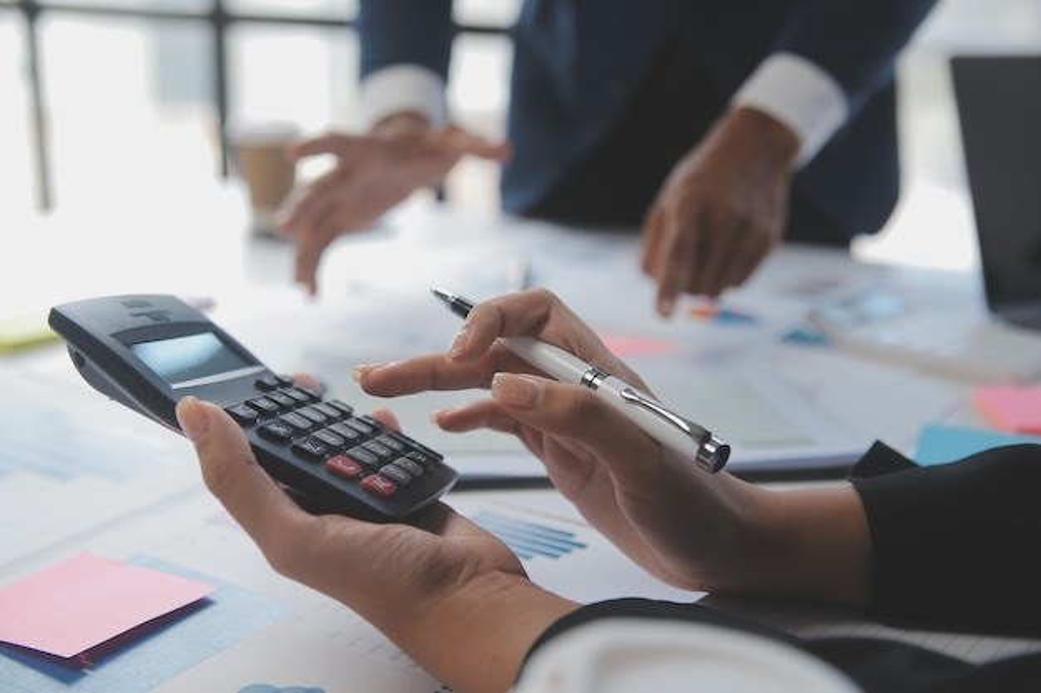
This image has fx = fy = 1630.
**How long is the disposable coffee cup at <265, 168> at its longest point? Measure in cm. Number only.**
9.1

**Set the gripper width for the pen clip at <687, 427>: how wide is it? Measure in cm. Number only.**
0.5

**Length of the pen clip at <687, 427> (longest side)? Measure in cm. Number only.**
4.5

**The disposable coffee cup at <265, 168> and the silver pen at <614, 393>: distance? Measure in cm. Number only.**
75.2

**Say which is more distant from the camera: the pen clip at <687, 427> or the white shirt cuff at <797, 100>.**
white shirt cuff

